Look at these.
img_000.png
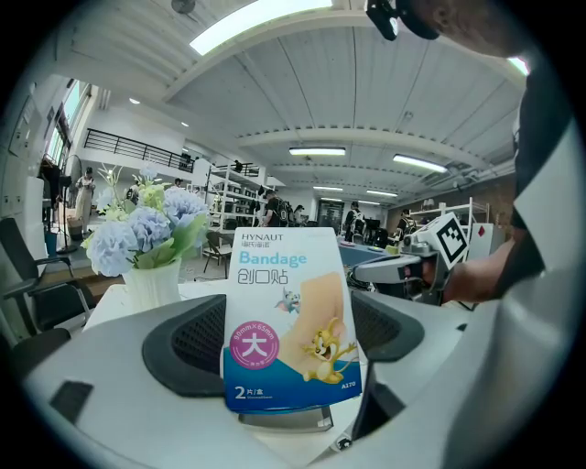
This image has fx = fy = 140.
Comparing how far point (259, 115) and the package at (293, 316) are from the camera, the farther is point (259, 115).
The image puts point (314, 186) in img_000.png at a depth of 507 cm.
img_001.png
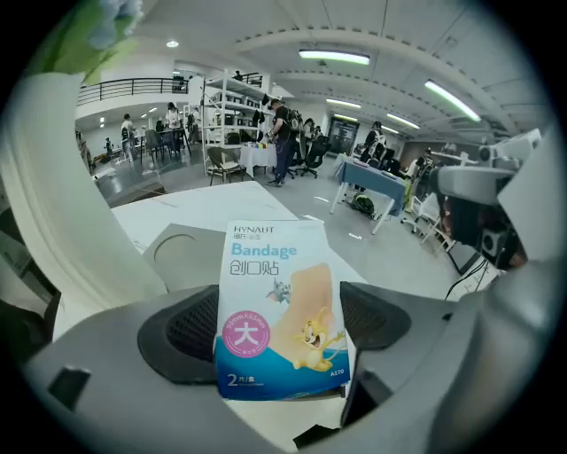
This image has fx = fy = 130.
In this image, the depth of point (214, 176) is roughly 253 cm.
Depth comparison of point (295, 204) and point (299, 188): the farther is point (299, 188).
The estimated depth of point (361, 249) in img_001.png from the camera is 146 cm.
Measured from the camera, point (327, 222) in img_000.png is 523 cm away.
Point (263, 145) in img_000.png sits 312 cm from the camera.
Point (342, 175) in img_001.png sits 160 cm from the camera.
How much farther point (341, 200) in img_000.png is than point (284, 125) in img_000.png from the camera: 273 cm.
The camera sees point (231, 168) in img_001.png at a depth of 200 cm.
